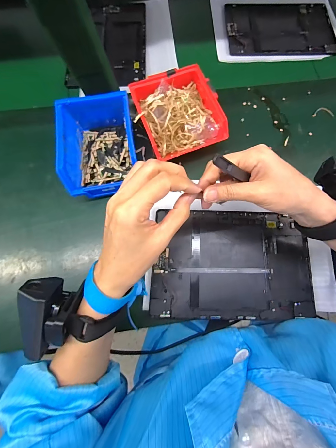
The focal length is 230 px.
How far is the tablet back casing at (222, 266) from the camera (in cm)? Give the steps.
Edges: (151, 271), (311, 275)
Actual span ≈ 24.2 cm
Apparent span = √((311 - 151)² + (275 - 271)²) = 160 px
Distance from the camera = focal length × actual span / apparent span = 230 × 24.2 / 160 = 34.8 cm
